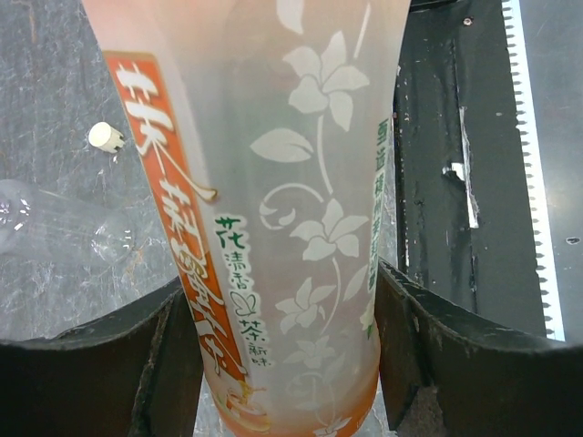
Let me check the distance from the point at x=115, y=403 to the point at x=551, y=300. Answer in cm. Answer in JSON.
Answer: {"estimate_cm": 35.8}
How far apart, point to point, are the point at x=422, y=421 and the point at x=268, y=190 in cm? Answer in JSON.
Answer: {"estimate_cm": 7.0}
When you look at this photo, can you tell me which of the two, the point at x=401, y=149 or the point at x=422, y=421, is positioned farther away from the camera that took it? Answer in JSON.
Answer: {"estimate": "point at x=401, y=149"}
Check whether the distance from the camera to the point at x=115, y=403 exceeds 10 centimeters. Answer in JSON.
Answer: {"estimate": false}
